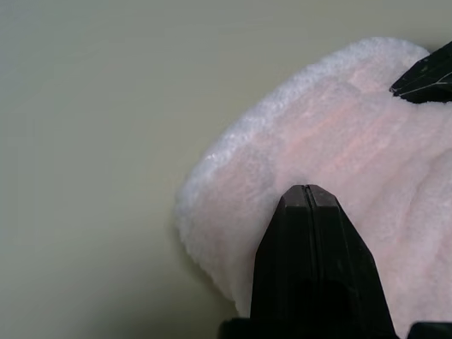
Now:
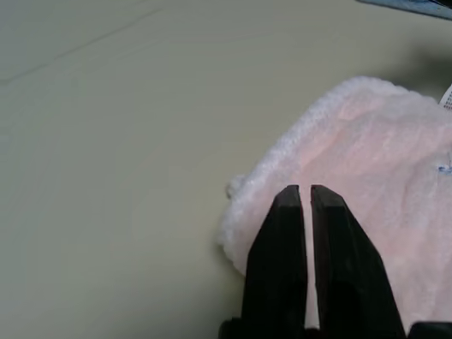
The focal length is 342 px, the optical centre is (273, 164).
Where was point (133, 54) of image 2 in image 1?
out of view
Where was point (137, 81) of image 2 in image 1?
[122, 15]
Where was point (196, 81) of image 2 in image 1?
[191, 21]
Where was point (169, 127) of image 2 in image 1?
[150, 72]
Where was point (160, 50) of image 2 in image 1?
out of view
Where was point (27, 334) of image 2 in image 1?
out of view
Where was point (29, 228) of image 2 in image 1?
out of view
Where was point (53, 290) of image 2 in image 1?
out of view
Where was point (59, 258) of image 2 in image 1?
out of view
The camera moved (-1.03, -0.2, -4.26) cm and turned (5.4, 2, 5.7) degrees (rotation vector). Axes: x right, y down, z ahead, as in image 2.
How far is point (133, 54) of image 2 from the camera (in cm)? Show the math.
Same point in image 1: out of view, so can't triangulate
Estimated depth ≈ 32.1 cm
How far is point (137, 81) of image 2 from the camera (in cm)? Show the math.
Same point in image 1: (122, 15)
Lens distortion: small
Corrected for the turn = (122, 15) rotated by (-5.4, -2, -5.7) degrees = (101, 66)
Shift in x = 101 − 137 = -36 px
Pixels from centre = 101 − 273 = -172 px
Depth = (focal length × move right − pixels from centre × move ahead) / shift = (342 × (-1.03) − (-172) × (-4.26)) / (-36) = (-352.26 − 732.72) / (-36) = -1084.98 / (-36) = 30.1 cm
